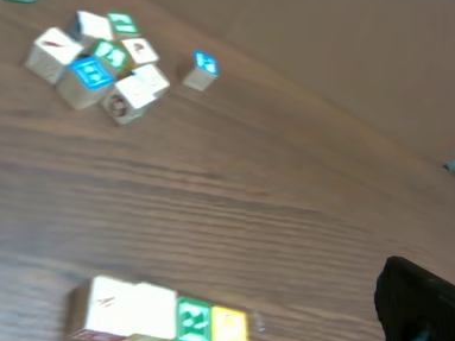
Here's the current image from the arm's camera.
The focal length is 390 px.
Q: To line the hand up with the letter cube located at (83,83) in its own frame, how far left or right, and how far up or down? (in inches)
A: You'd move 3 inches left and 1 inch down.
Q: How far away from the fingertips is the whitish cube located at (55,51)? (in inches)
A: 10 inches away.
